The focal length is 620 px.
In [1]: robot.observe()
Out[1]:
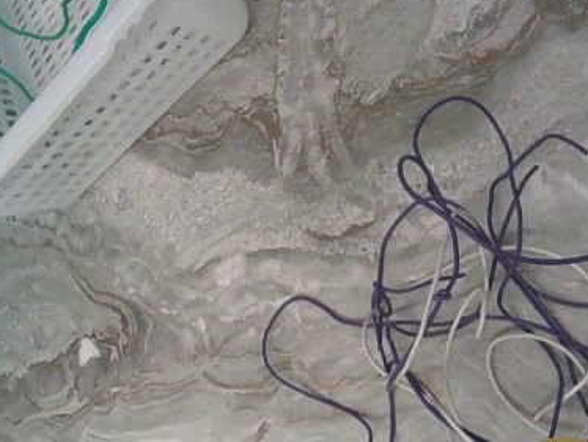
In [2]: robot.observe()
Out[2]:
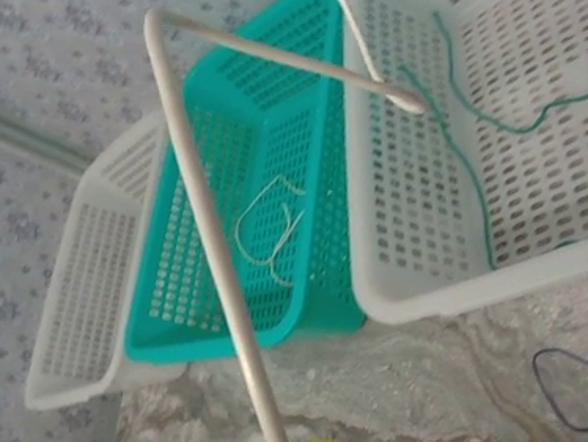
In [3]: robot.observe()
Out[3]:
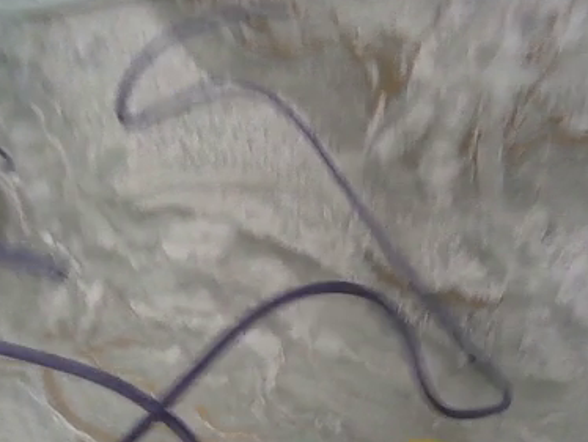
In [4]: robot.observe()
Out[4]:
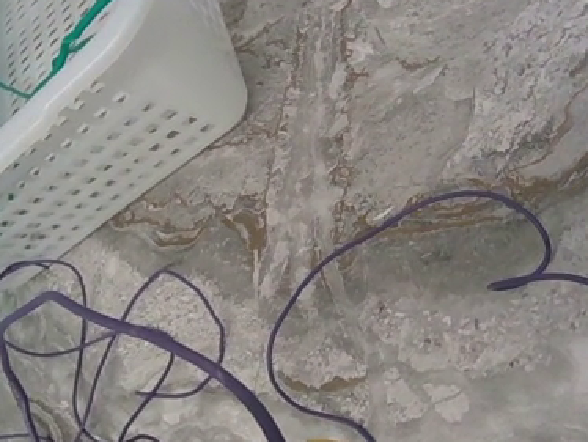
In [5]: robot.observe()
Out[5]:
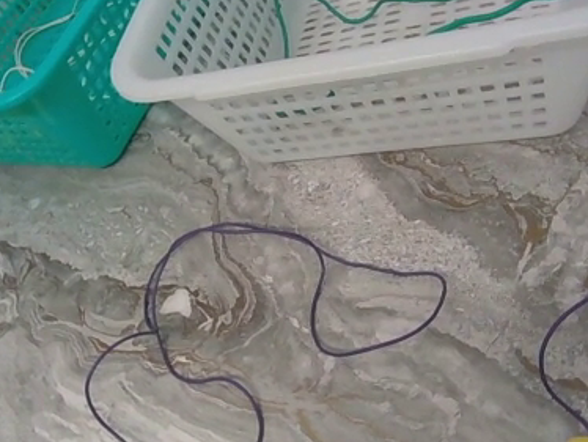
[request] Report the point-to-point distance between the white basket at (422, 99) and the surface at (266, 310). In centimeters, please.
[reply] Around 13.6 cm
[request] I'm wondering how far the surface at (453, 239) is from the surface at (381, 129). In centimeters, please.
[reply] Around 6.9 cm
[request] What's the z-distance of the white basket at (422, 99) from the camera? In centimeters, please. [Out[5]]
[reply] Around 29.5 cm
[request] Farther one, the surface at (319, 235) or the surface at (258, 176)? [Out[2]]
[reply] The surface at (258, 176)
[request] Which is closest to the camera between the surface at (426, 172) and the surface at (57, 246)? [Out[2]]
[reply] The surface at (426, 172)
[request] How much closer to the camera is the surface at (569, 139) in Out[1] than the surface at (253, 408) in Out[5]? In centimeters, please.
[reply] 4.6 cm
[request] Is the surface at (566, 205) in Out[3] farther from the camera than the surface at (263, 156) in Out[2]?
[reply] No
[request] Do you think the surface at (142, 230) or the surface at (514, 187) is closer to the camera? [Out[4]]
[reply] The surface at (514, 187)
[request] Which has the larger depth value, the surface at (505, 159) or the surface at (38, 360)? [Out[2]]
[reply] The surface at (38, 360)
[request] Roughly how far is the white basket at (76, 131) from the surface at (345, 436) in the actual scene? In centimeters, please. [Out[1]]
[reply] Around 21.4 cm
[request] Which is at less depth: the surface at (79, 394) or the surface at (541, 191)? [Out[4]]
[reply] The surface at (541, 191)
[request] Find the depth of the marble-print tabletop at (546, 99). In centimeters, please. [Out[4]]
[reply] Around 22.0 cm
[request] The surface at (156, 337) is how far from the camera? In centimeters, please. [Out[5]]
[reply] Around 34.8 cm
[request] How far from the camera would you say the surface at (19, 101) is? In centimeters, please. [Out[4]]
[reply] Around 42.7 cm
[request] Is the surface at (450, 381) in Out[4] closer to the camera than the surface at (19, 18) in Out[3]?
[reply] Yes
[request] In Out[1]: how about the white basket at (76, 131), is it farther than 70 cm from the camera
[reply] No
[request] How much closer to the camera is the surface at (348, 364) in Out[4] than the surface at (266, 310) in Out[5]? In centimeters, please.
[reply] 9.9 cm
